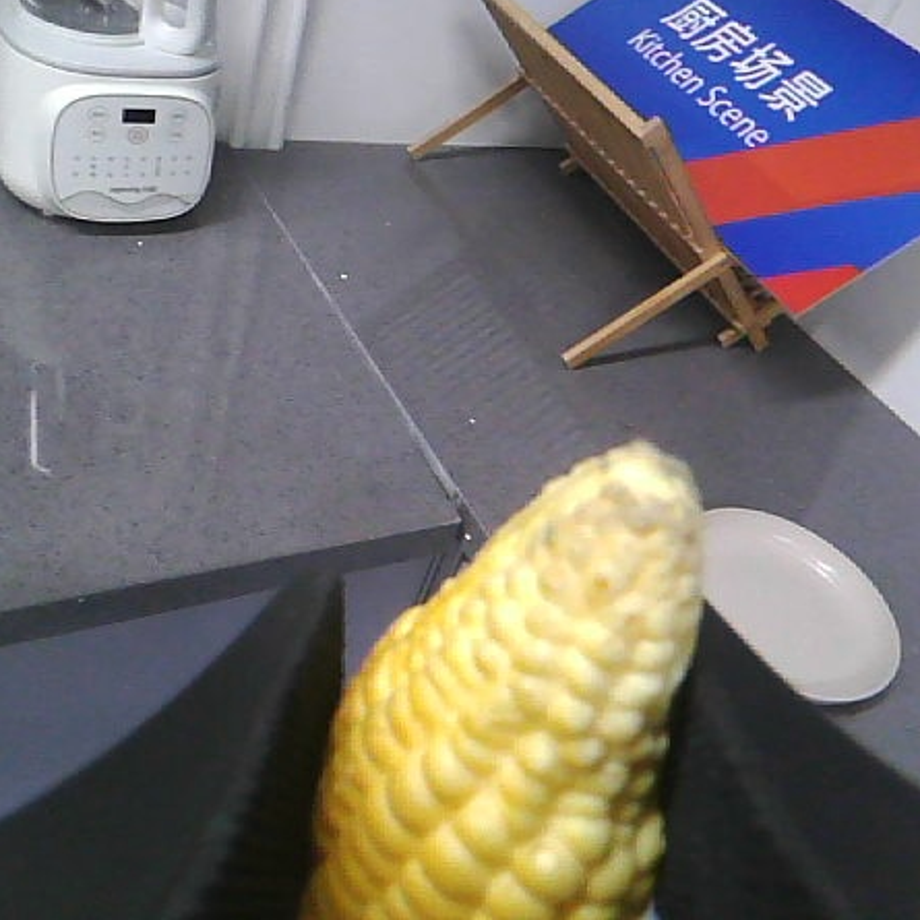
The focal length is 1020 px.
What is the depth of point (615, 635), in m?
0.093
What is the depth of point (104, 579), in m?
0.690
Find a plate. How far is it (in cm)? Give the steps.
Pixel: (803, 600)
Endpoints: (707, 510), (886, 690)
Size in pixels = sqrt((886 - 707)^2 + (690 - 510)^2) = 254 px
True size: about 19.9 cm
Depth = focal length * true size / size in pixels = 1020 * 19.9 / 254 = 79.9 cm
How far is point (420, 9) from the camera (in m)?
1.244
